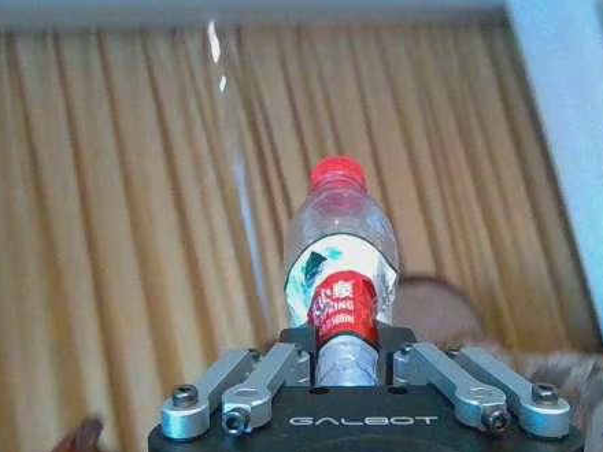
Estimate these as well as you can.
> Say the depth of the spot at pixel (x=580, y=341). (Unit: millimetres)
Its depth is about 2471 mm.
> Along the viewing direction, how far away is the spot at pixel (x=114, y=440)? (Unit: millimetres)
It's 1798 mm away.
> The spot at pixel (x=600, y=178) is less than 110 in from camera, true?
yes
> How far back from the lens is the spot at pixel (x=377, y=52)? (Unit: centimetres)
About 246.6 cm from the camera.
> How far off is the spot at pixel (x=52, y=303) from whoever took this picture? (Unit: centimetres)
About 183.0 cm from the camera.
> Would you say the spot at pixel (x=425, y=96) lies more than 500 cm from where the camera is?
no
